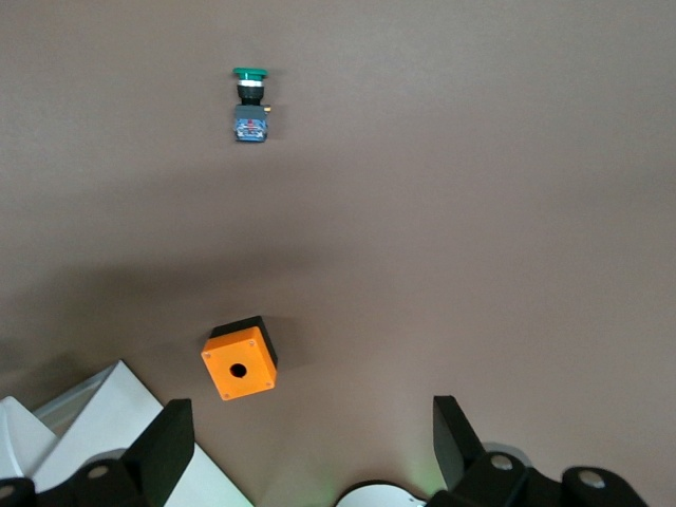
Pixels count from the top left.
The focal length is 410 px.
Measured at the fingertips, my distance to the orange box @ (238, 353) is 37.3 centimeters.
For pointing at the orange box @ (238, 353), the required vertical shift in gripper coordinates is down.
